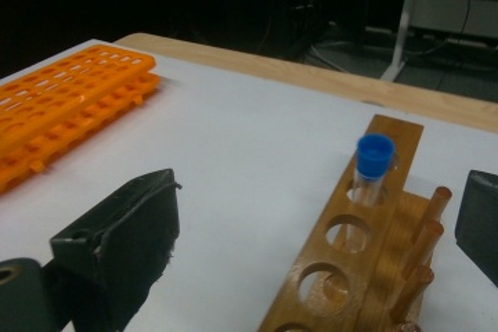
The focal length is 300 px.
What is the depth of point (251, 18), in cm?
147.7
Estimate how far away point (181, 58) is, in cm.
53.8
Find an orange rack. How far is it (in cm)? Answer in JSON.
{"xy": [57, 105], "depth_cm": 33.3}
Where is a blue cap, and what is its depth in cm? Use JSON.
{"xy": [375, 144], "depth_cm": 13.7}
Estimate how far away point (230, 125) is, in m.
0.361
